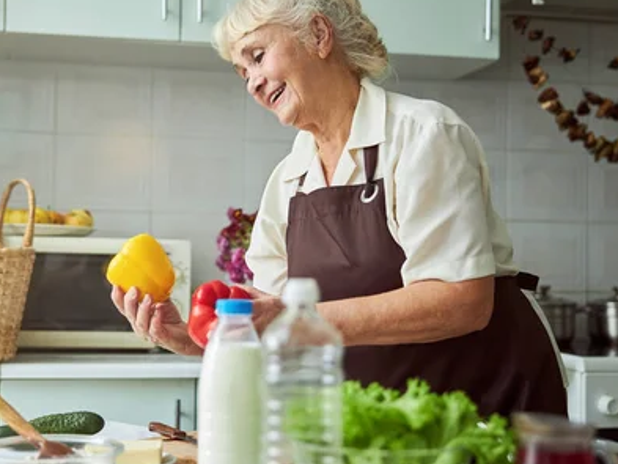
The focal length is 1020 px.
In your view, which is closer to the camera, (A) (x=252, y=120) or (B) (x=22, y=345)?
(B) (x=22, y=345)

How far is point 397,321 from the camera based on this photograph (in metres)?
1.47

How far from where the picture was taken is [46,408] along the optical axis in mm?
2348

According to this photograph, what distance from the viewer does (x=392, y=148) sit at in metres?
1.62

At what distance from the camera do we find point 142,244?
1.47 m

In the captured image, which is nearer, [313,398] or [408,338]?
[313,398]

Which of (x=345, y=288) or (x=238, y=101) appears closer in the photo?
(x=345, y=288)

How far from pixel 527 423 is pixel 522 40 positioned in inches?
103

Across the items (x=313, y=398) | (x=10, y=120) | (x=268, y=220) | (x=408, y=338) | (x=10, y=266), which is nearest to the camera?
(x=313, y=398)

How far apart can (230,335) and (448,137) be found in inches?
26.4

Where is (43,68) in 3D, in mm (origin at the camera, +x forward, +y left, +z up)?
(2898, 762, 469)

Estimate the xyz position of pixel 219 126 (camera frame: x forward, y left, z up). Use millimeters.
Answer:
(3021, 266, 312)

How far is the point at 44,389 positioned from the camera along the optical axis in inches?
92.4

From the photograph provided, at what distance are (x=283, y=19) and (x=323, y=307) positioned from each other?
52 cm

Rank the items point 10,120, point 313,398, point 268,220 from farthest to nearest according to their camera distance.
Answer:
point 10,120 > point 268,220 > point 313,398

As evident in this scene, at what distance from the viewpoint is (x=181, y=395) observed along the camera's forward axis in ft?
7.96

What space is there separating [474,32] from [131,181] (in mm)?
1052

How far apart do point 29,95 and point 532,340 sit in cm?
176

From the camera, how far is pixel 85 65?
2.93 meters

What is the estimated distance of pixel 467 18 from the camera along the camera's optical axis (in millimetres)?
2798

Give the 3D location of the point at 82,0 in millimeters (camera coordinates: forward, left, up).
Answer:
(2553, 570, 583)

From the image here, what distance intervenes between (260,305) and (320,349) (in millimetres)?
342

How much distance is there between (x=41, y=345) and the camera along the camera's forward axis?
2530 mm
